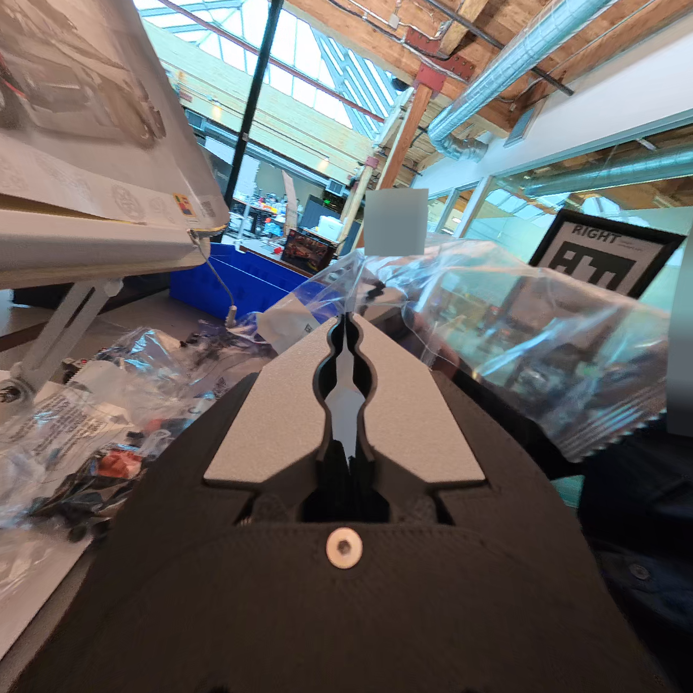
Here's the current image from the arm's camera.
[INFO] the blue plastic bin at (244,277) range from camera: 19.4 inches
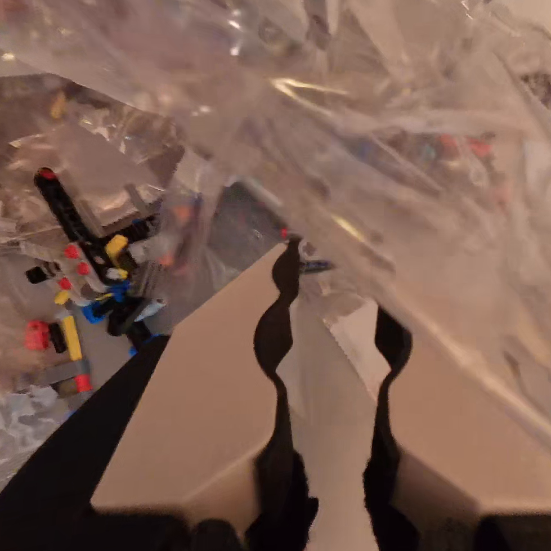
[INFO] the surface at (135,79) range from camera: 4.8 inches
